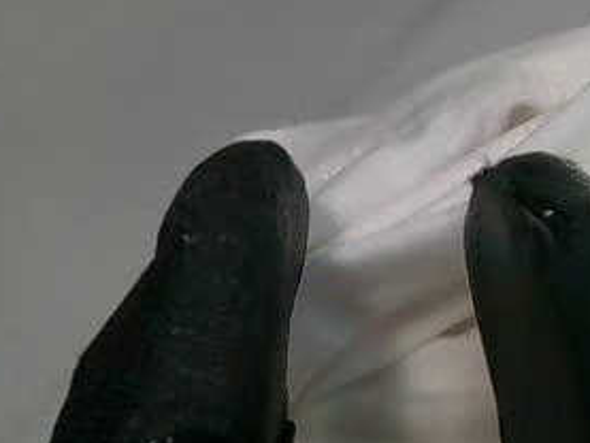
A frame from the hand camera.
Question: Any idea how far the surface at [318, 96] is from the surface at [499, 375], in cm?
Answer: Around 16.5 centimeters.

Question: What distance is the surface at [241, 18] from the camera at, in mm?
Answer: Around 297 millimeters.

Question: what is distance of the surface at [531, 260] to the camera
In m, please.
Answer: Around 0.077 meters.

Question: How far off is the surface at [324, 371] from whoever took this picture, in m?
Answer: Around 0.122 meters.

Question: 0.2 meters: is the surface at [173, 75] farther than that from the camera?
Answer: Yes.

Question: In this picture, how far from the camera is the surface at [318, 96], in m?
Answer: Around 0.242 meters.

